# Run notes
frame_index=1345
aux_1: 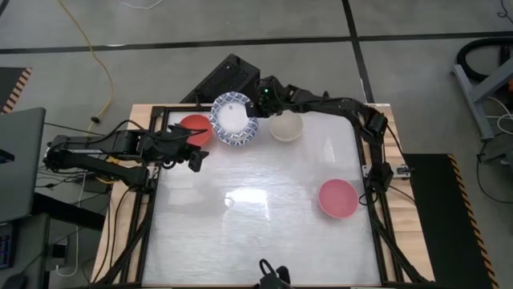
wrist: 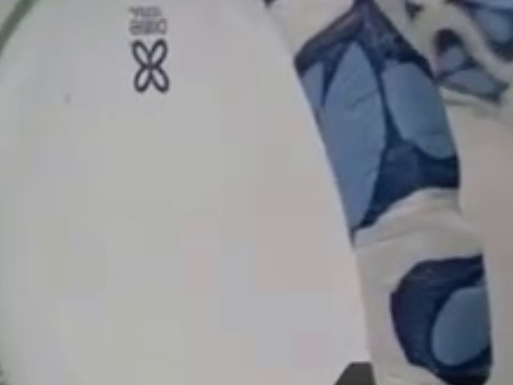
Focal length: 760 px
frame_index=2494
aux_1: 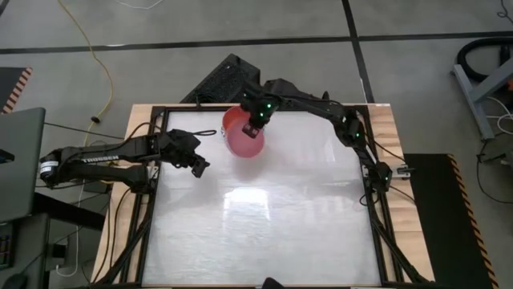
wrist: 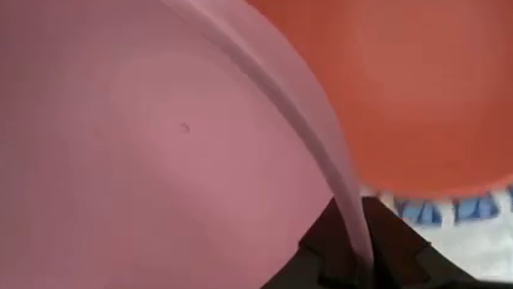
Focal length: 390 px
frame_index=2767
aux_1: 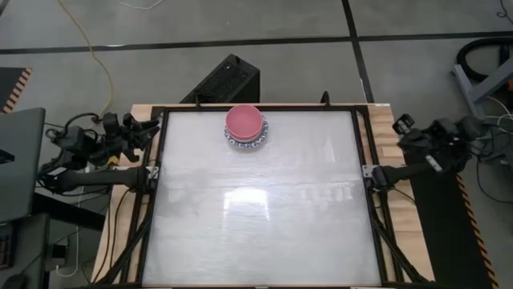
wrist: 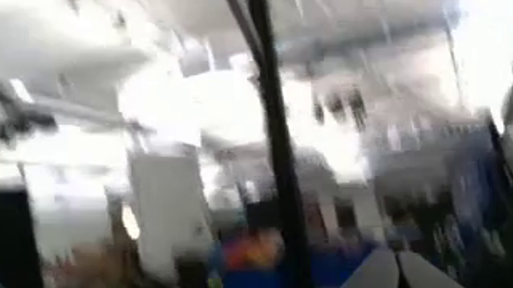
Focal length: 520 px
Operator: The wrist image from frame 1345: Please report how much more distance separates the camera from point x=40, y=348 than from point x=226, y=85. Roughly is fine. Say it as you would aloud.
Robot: Three centimetres.
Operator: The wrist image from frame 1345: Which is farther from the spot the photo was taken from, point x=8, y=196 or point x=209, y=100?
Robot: Point x=8, y=196.
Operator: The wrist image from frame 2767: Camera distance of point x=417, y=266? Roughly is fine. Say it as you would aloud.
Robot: Nine centimetres.
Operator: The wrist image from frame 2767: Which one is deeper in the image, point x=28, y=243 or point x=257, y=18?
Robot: Point x=28, y=243.
